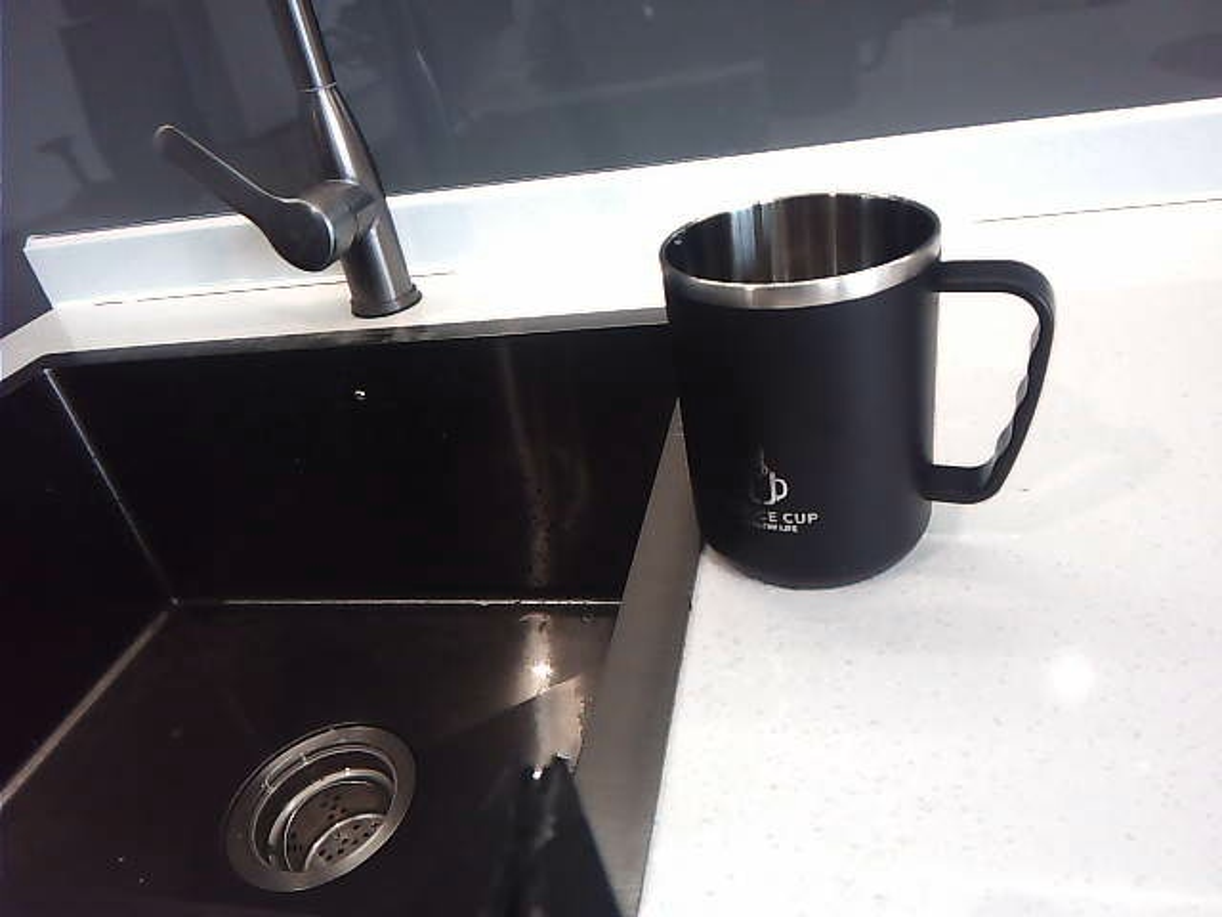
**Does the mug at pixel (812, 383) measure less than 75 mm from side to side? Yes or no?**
No

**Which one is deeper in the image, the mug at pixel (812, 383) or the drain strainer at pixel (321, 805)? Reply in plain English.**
The farther one is the drain strainer.

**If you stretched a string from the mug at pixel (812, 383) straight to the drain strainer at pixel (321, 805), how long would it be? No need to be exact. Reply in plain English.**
roughly 355 mm

